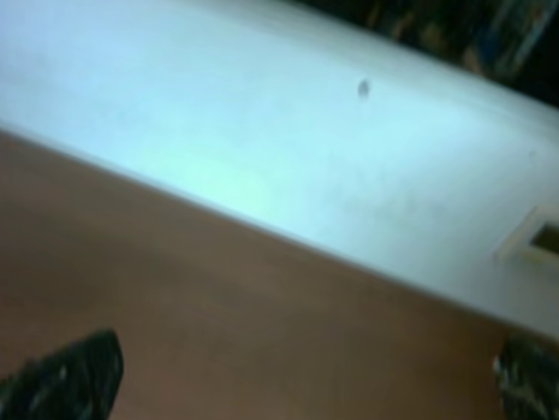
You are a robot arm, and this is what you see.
So how far away from us is pixel 424,291 in this picture? I need it in inches. 29.3
Depth reading at pixel 397,279? I need it in inches. 29.4
In the actual world, pixel 534,248 is how far from pixel 119,213? I need it in inches. 29.2
Can you tell how much farther the camera is from pixel 119,213 than from pixel 404,380? I need it in inches. 4.2
Given pixel 534,248 and pixel 493,136, return the one closer to the camera. pixel 493,136
What's the z-distance of pixel 203,84 from the camera? I need it in inches. 25.8
